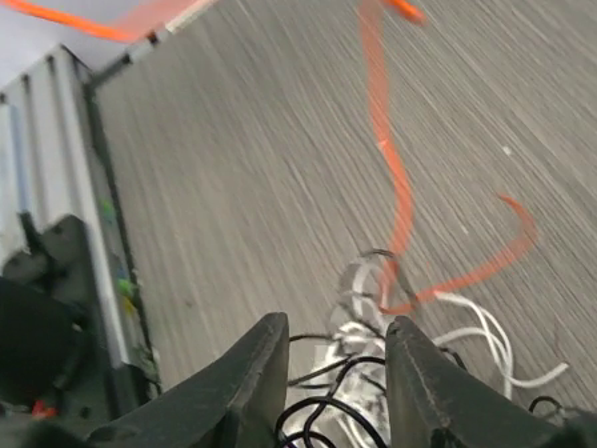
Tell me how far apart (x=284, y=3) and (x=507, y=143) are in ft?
0.703

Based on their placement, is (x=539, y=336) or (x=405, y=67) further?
(x=405, y=67)

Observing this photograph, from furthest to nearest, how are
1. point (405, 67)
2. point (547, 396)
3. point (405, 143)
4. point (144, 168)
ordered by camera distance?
point (144, 168) > point (405, 67) > point (405, 143) > point (547, 396)

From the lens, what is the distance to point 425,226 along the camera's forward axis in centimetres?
27.8

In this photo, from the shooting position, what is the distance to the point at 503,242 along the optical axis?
25.4cm

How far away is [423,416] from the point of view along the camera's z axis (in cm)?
8.0

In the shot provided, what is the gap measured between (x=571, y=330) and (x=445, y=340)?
5.2 centimetres

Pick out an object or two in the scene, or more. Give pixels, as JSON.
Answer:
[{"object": "orange cable", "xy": [403, 195]}]

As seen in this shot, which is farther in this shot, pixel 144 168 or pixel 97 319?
pixel 144 168

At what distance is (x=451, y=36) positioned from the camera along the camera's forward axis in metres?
0.327

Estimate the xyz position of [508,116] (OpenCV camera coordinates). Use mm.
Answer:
(105, -54, 284)

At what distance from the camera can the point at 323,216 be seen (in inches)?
12.27

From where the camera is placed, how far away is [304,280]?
29.9 centimetres

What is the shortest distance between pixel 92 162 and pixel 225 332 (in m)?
0.213

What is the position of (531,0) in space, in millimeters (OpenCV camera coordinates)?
(127, -122, 311)

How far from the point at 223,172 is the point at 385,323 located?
156 millimetres

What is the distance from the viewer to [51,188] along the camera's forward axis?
17.67 inches

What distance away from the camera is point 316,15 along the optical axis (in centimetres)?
39.5
